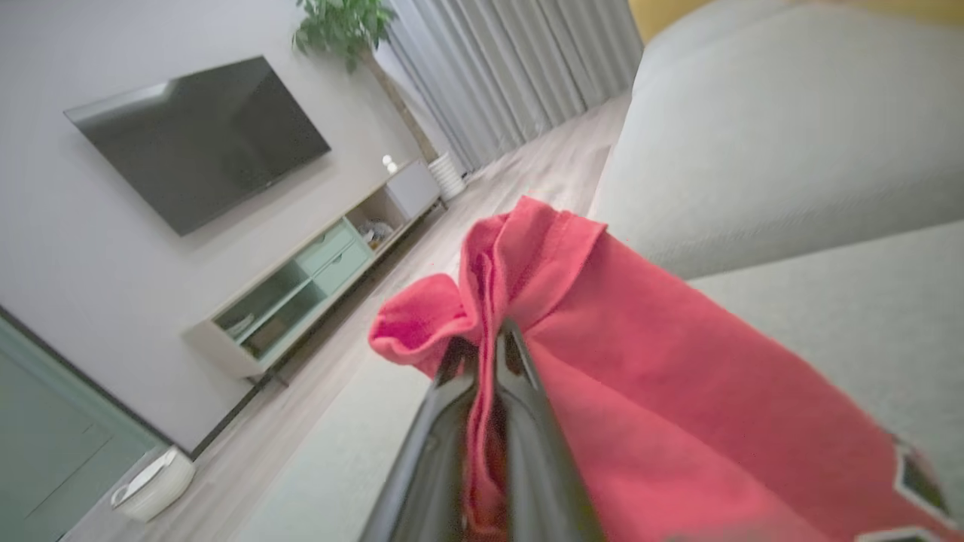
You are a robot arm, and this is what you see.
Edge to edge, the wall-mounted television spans 74 cm.
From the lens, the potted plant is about 274 cm away.
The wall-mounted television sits 199 cm from the camera.
